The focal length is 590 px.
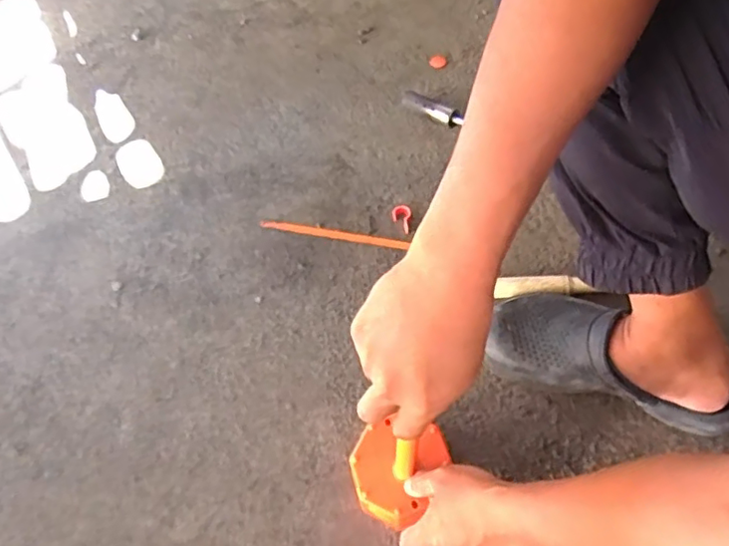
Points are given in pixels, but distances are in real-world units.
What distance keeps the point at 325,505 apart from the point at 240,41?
0.85 meters

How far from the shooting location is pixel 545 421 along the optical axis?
67.2 centimetres

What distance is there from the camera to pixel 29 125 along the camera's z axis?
100.8 centimetres

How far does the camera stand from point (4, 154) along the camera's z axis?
965mm

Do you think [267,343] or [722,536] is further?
[267,343]

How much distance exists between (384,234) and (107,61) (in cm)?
66.3

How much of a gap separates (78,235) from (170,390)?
0.981 ft

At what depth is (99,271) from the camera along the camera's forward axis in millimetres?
840

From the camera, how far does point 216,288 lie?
81.2cm

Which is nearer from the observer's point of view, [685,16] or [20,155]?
[685,16]

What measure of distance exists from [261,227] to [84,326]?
258 mm

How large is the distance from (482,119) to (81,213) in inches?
29.22

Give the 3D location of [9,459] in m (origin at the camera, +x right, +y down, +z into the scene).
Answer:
(-0.392, 0.204, 0.711)

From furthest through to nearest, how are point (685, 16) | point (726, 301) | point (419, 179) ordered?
point (419, 179) → point (726, 301) → point (685, 16)

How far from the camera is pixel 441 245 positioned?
0.36m

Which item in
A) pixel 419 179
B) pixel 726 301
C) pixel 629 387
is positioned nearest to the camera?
pixel 629 387

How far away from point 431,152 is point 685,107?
538 mm

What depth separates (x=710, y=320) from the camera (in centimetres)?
54.6

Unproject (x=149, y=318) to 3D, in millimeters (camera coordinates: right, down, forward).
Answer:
(-276, 55, 798)

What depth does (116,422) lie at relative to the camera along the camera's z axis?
2.382ft

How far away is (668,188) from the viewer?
452 mm

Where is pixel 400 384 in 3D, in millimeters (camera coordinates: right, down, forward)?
(23, 67, 372)
